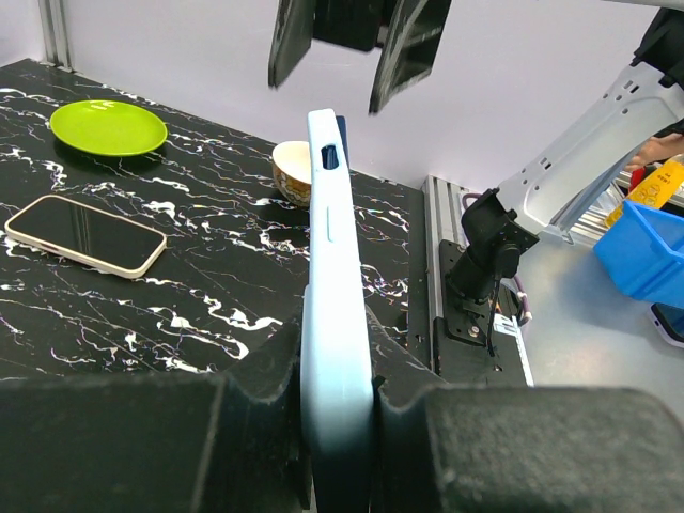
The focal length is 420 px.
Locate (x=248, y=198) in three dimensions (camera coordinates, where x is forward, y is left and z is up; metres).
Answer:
(0.617, 0.141, 0.092)

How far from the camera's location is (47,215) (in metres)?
0.465

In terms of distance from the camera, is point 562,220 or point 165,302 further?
point 562,220

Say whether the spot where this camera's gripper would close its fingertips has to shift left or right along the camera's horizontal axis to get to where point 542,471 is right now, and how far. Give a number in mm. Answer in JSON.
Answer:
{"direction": "right", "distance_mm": 16}

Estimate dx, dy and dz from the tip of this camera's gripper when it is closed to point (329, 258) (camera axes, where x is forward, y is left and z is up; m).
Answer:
(-0.050, 0.001, 0.020)

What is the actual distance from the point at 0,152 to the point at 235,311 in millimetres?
379

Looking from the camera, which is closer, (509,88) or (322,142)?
(322,142)

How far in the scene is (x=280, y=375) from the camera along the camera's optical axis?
0.082 metres

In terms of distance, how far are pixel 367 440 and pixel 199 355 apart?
378 mm

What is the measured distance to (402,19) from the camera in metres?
0.196

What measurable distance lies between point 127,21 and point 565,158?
0.739m

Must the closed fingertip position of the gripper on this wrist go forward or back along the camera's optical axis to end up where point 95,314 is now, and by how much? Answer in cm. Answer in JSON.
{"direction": "forward", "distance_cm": 26.0}

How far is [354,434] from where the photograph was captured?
0.235 ft

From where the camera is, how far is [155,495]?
0.030m

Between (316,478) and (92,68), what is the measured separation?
3.058ft

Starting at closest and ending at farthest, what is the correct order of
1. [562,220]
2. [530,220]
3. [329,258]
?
[329,258]
[530,220]
[562,220]

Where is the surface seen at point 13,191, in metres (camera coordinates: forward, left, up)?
(0.487, 0.390, 0.081)

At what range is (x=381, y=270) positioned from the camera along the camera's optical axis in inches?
23.31

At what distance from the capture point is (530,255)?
74.5 centimetres

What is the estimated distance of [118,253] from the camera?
457mm

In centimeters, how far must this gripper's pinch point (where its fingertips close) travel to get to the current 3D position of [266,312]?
34.1

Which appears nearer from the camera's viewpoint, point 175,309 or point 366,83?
point 175,309

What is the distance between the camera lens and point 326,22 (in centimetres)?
25.4

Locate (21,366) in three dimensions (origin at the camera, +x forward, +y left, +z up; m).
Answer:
(0.354, 0.277, -0.091)

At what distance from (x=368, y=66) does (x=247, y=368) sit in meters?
0.738

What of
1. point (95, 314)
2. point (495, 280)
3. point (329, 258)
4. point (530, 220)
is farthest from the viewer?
point (495, 280)

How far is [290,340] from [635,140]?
462 mm
